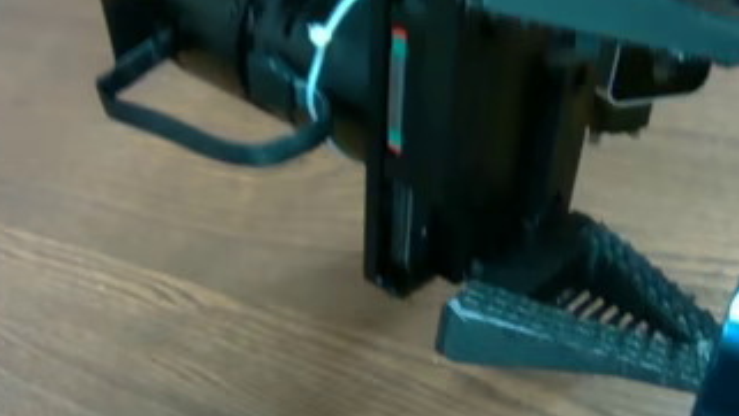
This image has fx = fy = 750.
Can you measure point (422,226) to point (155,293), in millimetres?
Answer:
My estimate is 325 millimetres.
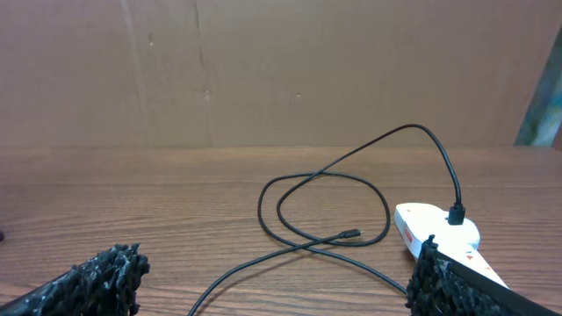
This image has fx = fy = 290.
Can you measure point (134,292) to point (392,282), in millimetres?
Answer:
My estimate is 279 millimetres.
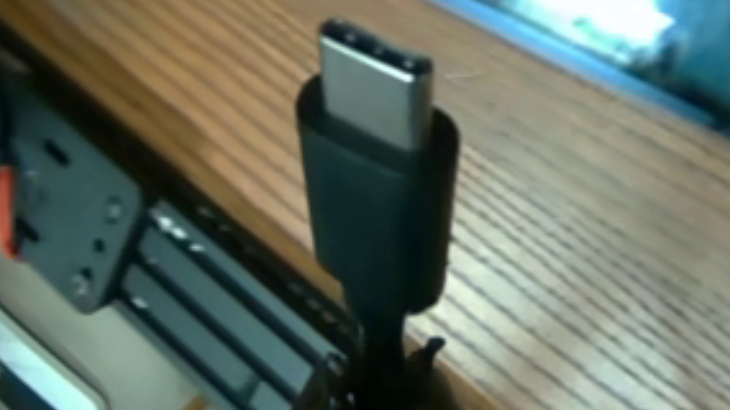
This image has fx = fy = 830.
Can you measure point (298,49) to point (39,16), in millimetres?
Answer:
My estimate is 133 millimetres.
